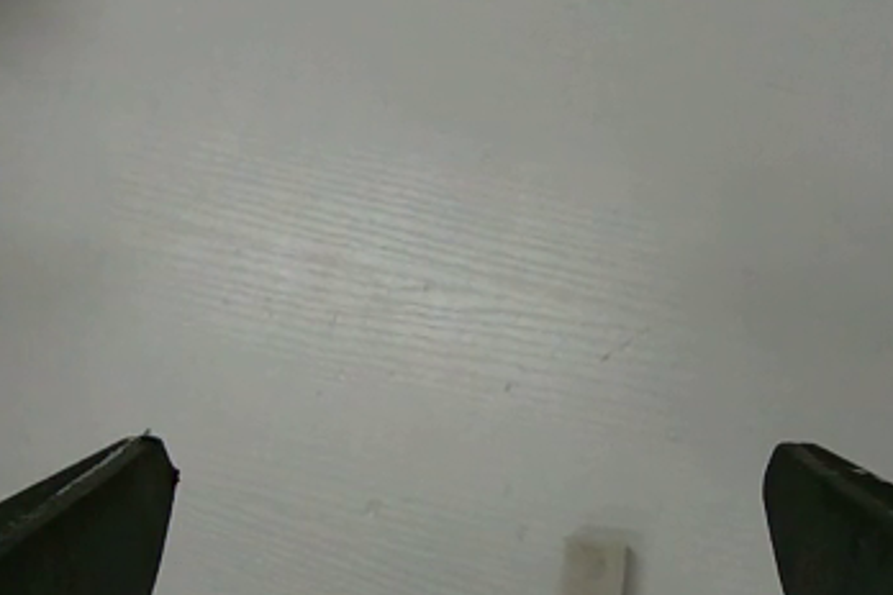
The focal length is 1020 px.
Could you tell me how far to the left or right the small whitish eraser at (599, 562) is from the fingers? Report lengths in mm. A rough figure will do. Just the number. Positive means right.
=> +45
What is the depth gap between the gripper fingertips and the small whitish eraser at (599, 562), along the approach direction only? Report lengths in mm. A rough figure will do. Just the number.
=> 75
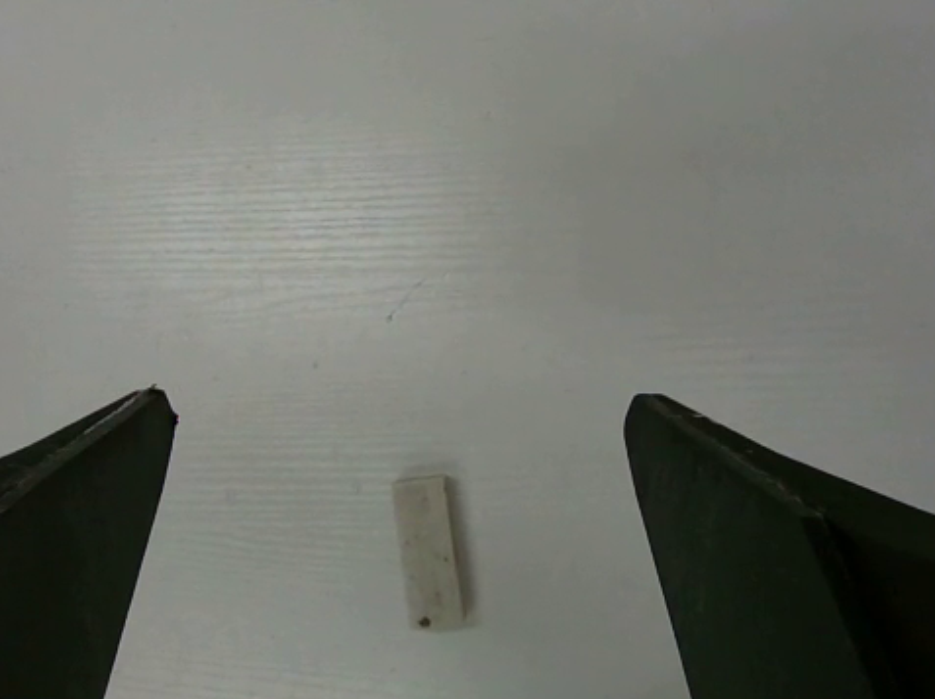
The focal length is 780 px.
Could you tell me how far to the left or right the small whitish eraser at (424, 506) is from the fingers? Report lengths in mm. A rough figure will do. Just the number. Use signs: + is right.
=> +11
What is the depth gap between the gripper fingertips and the small whitish eraser at (424, 506), along the approach direction only? Report lengths in mm. A rough figure will do. Just the number.
=> 49
